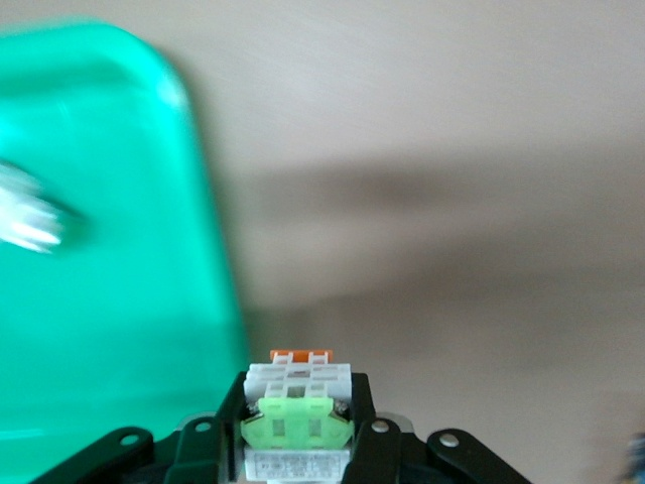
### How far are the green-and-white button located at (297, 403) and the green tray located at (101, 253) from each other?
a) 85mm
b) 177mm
b

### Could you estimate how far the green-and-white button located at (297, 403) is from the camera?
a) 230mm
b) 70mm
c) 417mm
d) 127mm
d

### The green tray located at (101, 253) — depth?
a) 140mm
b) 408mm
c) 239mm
c

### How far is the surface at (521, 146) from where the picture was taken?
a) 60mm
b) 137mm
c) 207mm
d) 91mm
c

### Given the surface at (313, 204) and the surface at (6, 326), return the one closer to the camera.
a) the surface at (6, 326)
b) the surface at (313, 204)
b

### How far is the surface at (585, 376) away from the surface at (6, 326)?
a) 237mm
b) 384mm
b

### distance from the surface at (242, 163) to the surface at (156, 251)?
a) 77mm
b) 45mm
a

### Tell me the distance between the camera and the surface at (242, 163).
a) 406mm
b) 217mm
b

